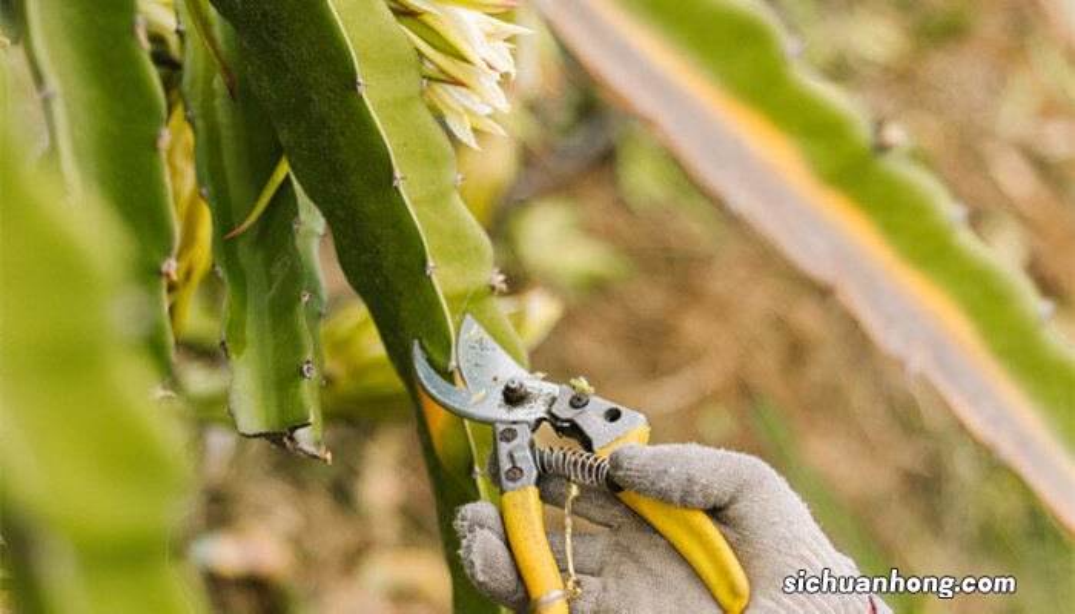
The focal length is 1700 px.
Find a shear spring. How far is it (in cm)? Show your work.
Position in the image: (573, 465)
Edge pixels: (536, 456), (607, 475)
Size in the image = √((607 − 536)² + (475 − 456)²) = 73 px
Actual size ≈ 3.1 cm
Depth = focal length × actual size ÷ size in the image = 1700 × 3.1 ÷ 73 = 72.2 cm
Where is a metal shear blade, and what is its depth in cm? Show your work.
Position in the image: (486, 381)
Edge pixels: (413, 352), (550, 407)
Size in the image = √((550 − 413)² + (407 − 352)²) = 148 px
Actual size ≈ 6.5 cm
Depth = focal length × actual size ÷ size in the image = 1700 × 6.5 ÷ 148 = 74.7 cm
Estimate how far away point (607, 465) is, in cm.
70.6
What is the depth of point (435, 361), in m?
0.766
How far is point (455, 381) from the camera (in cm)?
76.1
